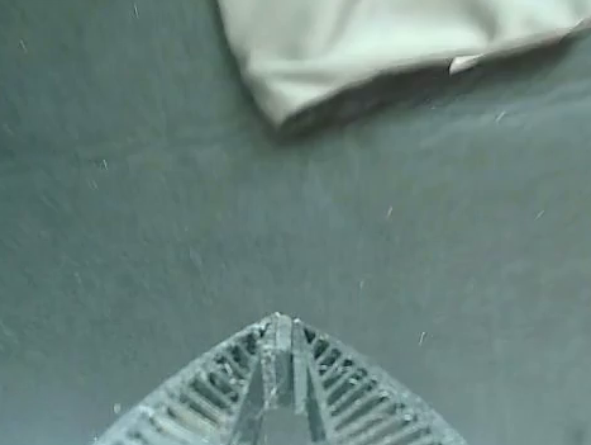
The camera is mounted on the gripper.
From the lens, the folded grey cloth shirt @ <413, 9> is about 0.261 m away.
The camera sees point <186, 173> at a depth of 0.278 m.
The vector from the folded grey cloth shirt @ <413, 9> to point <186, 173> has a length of 0.128 m.
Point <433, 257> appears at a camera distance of 0.284 m.
